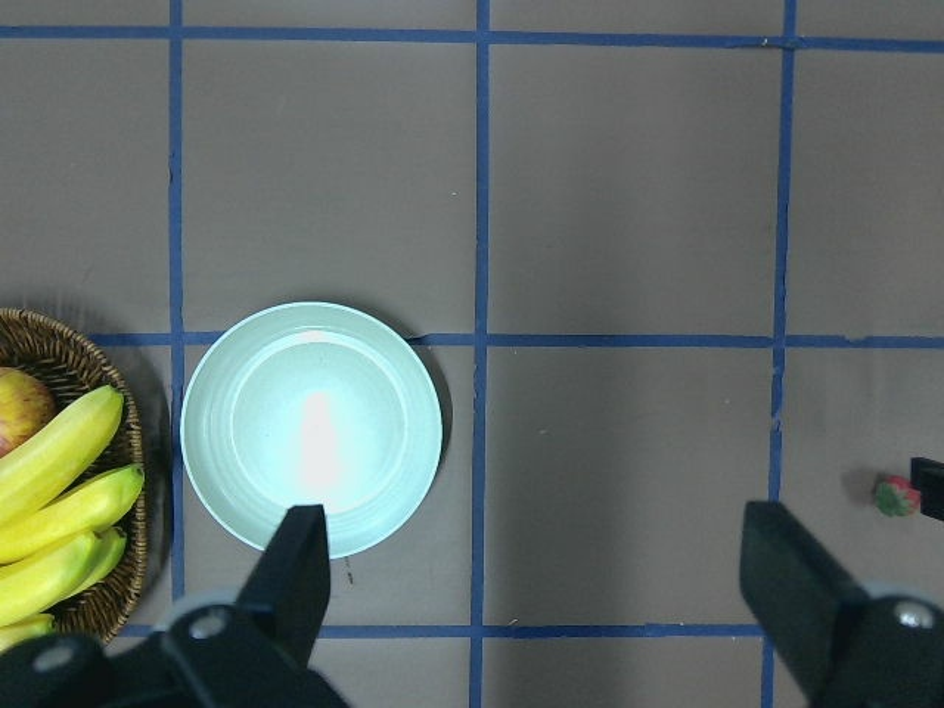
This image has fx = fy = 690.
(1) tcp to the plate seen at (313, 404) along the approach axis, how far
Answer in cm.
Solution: ~36.4 centimetres.
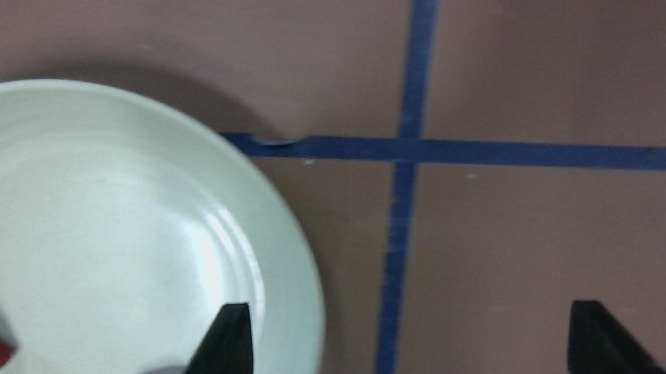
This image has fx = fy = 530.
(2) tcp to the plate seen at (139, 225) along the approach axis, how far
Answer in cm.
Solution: ~6.2 centimetres.
